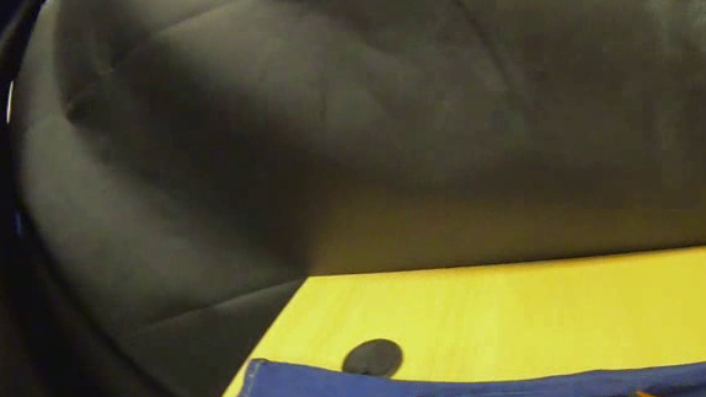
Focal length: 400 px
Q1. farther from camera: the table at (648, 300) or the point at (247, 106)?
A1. the point at (247, 106)

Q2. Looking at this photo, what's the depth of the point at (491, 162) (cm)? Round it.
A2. 30 cm

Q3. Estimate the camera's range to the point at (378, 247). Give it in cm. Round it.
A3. 39 cm

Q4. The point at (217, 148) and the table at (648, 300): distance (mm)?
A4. 437 mm

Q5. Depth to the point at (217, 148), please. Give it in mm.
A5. 400 mm

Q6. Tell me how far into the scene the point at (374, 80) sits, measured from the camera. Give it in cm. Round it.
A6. 31 cm

